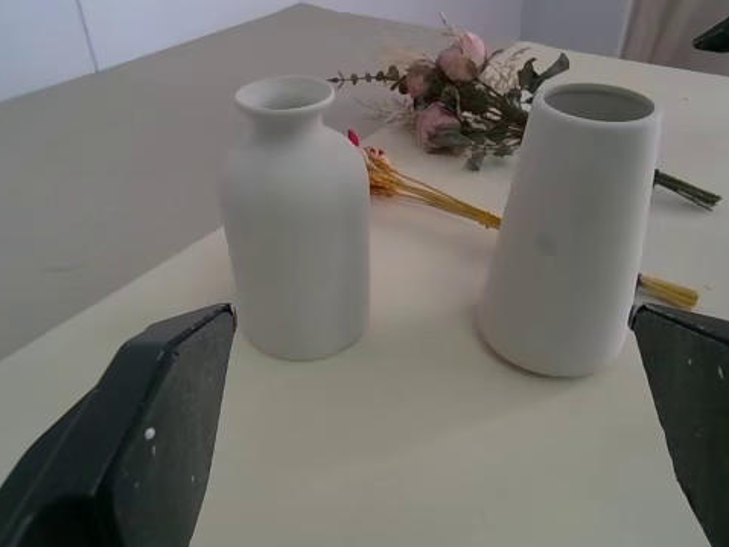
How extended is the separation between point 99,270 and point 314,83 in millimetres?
216

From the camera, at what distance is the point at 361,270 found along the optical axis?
325 millimetres

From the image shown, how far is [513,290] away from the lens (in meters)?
0.306

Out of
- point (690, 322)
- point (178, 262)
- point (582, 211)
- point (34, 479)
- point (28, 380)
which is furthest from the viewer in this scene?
point (178, 262)

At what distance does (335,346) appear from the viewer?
335mm

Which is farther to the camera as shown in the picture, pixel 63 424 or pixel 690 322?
pixel 690 322

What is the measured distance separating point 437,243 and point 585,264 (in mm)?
156

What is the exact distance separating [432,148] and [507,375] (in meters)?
0.281

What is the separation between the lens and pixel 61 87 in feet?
2.328

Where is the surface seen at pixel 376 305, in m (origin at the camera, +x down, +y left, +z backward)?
(0.020, -0.008, -0.374)

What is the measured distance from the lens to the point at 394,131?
58.3 centimetres

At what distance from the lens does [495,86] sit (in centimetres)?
53.5

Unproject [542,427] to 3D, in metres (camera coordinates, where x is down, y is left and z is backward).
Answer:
(0.077, -0.089, -0.296)

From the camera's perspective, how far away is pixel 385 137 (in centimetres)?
57.4

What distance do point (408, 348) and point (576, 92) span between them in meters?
0.161

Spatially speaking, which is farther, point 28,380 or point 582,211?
point 28,380

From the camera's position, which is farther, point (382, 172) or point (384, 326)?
point (382, 172)

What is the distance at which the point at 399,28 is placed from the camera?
87.5cm

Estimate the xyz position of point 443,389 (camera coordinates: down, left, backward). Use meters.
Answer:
(0.062, -0.042, -0.319)

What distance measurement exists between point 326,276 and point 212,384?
0.215m

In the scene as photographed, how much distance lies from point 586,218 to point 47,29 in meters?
0.658

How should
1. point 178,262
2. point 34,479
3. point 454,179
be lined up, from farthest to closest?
point 454,179 → point 178,262 → point 34,479

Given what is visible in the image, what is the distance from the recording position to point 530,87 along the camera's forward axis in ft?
1.764
